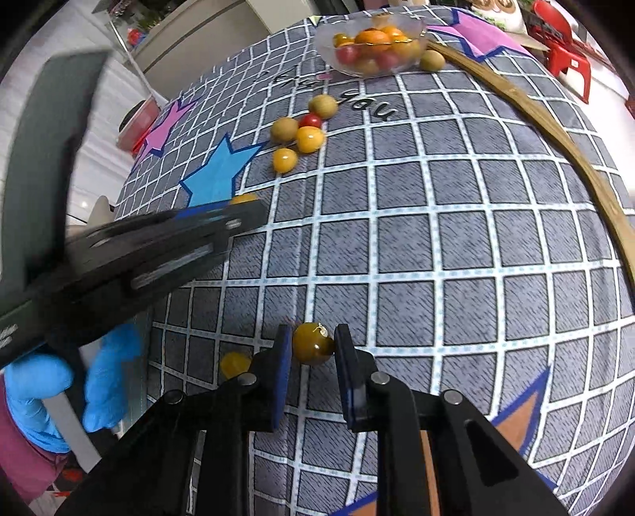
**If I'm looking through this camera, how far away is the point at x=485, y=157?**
0.128 m.

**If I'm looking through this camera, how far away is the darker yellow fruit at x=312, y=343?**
0.114 m.

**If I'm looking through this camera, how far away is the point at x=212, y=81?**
0.359 m.

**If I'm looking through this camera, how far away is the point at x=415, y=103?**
0.161 m.

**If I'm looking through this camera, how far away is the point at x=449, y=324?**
0.118 m.

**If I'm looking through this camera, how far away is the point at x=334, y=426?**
0.127 m.

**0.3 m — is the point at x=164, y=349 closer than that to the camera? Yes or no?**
Yes.

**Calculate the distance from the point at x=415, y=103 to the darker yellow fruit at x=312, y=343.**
0.207 m.

